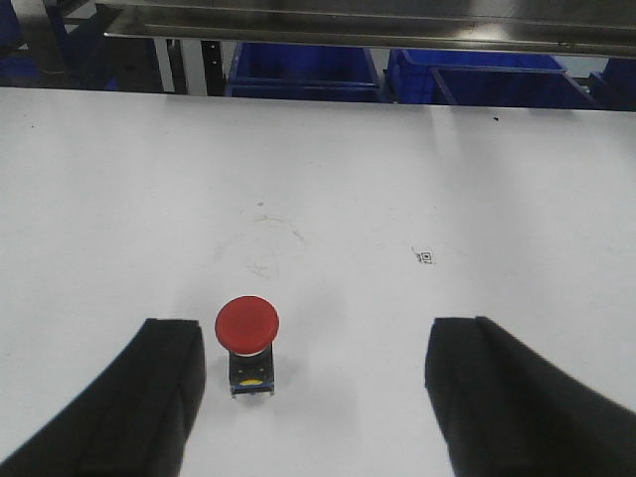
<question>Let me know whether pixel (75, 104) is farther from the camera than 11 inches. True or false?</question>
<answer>true</answer>
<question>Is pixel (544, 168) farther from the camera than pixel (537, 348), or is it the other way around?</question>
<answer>pixel (544, 168)</answer>
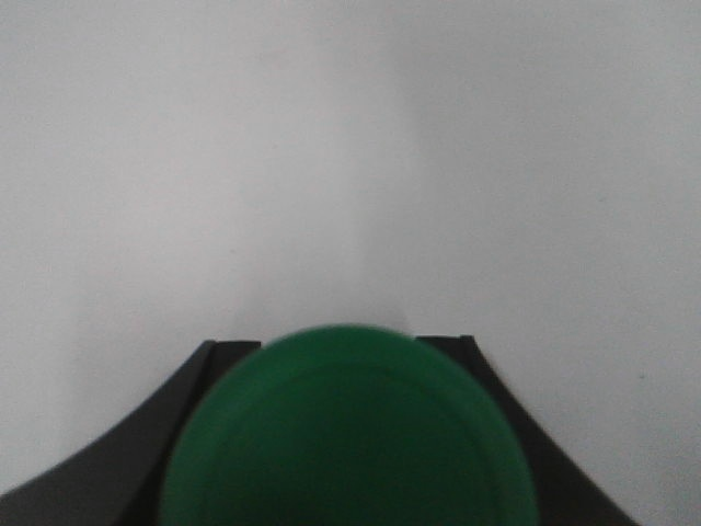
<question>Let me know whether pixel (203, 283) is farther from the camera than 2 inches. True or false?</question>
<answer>true</answer>
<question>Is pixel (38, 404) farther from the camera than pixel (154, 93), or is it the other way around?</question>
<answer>pixel (154, 93)</answer>
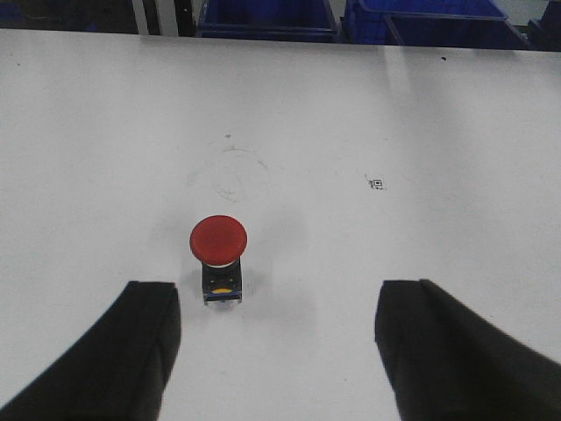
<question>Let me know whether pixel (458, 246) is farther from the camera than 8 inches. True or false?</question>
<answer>true</answer>
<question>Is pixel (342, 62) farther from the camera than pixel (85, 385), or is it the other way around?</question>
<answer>pixel (342, 62)</answer>
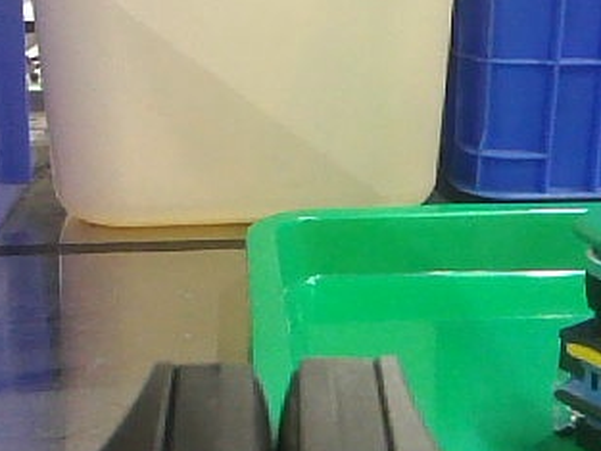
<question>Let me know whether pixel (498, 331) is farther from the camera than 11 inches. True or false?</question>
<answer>true</answer>
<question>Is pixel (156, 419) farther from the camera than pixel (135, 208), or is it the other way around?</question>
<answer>pixel (135, 208)</answer>
